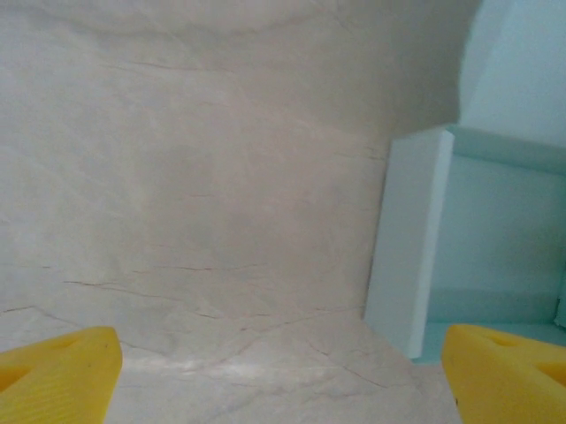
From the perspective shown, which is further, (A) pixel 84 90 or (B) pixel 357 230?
(B) pixel 357 230

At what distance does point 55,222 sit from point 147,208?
0.037 meters

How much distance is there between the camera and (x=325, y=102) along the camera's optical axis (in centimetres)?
17.1

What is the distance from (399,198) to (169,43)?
12.8 centimetres

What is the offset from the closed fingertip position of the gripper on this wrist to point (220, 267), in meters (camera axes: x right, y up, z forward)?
(-0.028, 0.009, 0.073)

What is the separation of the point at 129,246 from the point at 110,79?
7.2 centimetres

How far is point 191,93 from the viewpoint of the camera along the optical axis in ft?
0.504

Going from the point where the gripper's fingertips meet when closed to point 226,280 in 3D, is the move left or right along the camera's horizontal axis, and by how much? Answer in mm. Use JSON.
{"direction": "left", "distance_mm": 25}

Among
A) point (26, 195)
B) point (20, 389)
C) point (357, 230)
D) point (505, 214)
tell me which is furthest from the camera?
point (505, 214)

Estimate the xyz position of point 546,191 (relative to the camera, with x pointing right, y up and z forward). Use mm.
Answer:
(171, 14, 218)

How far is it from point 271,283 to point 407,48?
141 millimetres

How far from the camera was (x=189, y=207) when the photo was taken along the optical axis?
0.521ft

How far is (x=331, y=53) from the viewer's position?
169 mm

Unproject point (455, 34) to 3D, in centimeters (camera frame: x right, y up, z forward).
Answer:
(9.7, 9.7, 18.8)

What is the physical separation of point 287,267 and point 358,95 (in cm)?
9.4

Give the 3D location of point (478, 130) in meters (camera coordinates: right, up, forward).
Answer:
(0.094, 0.039, 0.162)

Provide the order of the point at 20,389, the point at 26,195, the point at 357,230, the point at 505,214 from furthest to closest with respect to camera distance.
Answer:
the point at 505,214 → the point at 357,230 → the point at 26,195 → the point at 20,389

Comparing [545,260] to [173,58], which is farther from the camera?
[545,260]

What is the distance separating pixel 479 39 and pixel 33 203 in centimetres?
23.9

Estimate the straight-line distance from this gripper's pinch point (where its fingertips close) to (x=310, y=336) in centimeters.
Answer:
9.6

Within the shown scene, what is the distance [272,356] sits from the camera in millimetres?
178

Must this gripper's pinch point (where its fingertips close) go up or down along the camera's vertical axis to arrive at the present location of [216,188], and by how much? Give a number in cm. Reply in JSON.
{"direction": "up", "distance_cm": 4.7}

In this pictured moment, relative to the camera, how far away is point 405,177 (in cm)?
16.9

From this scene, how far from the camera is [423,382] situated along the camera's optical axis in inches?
8.15

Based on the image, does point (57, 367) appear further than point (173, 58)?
No

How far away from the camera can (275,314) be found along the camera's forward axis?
0.577 feet

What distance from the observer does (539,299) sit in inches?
8.91
